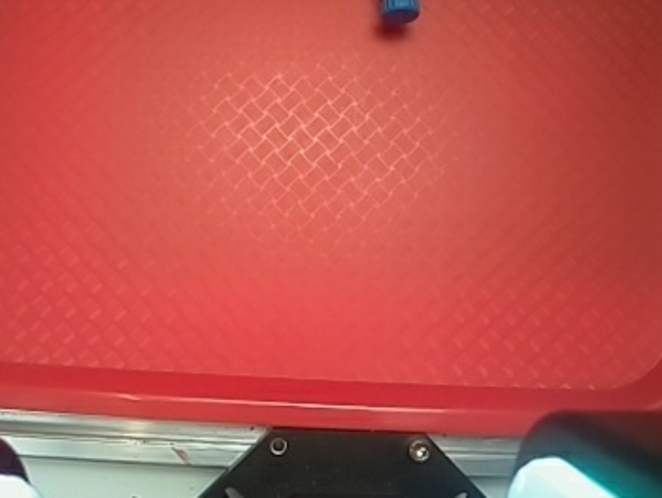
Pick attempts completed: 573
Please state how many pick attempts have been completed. A total of 573 pick attempts have been completed.
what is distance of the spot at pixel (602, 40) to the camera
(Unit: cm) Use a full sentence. The photo places the spot at pixel (602, 40) at a depth of 29.9 centimeters.
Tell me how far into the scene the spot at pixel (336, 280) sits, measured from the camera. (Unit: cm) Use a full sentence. The scene depth at the spot at pixel (336, 280) is 27.8 centimeters.
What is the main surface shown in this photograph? A red tray with a textured, woven-like pattern.
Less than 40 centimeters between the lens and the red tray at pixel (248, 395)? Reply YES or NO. YES
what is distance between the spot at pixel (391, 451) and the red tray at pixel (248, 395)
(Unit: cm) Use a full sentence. The real-world distance between the spot at pixel (391, 451) and the red tray at pixel (248, 395) is approximately 6.3 centimeters.
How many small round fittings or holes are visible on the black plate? Two.
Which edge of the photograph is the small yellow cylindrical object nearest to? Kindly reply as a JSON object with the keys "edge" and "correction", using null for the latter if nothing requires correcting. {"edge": "top", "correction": "The small cylindrical object is blue, not yellow."}
